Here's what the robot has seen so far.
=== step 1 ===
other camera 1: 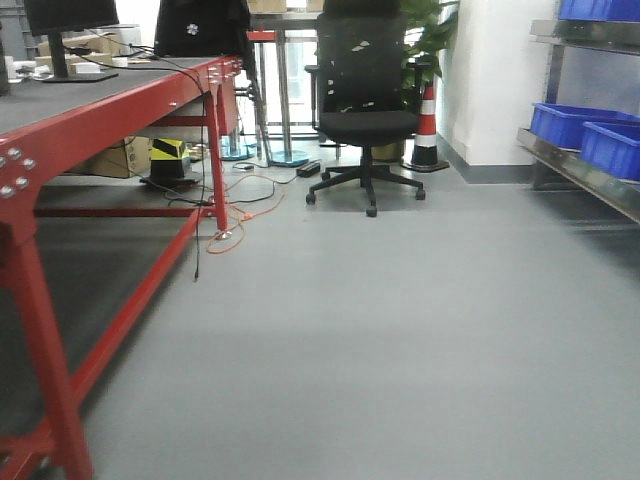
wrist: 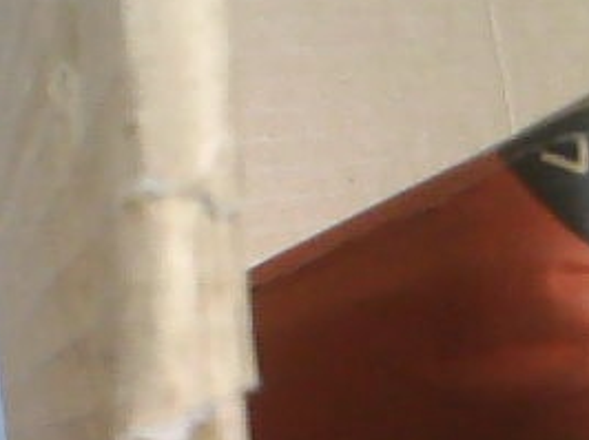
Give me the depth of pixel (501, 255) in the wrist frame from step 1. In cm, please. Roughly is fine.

roughly 18 cm

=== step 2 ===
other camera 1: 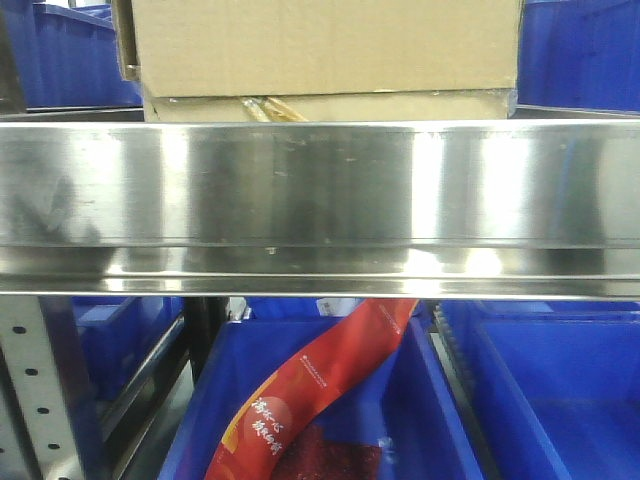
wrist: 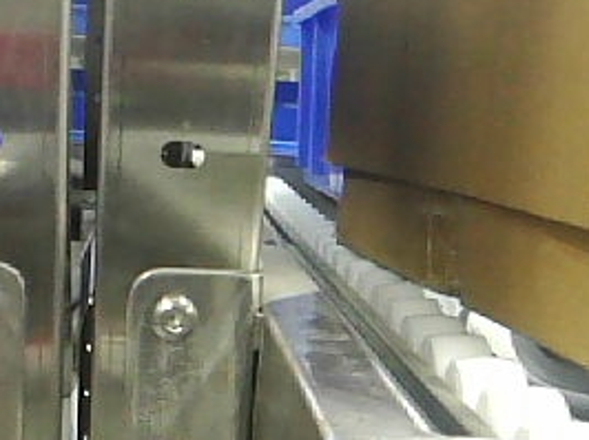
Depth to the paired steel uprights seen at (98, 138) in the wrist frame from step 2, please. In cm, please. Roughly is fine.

roughly 29 cm

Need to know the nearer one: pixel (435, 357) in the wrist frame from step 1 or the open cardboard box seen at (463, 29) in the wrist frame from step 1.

pixel (435, 357) in the wrist frame from step 1

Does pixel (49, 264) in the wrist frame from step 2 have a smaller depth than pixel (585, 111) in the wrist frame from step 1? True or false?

false

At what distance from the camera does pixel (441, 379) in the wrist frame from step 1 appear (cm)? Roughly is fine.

roughly 20 cm

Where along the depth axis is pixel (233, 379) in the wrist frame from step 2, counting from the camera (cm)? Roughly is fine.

roughly 32 cm

